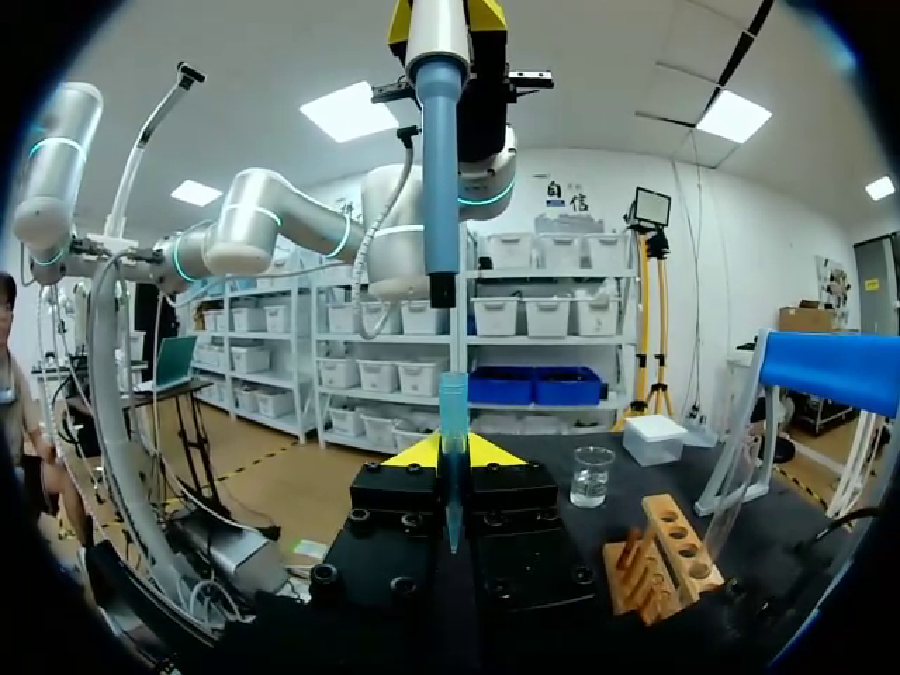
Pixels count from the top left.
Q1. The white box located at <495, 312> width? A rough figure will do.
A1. About 0.25 meters

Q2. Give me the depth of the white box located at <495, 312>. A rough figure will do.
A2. About 1.79 meters

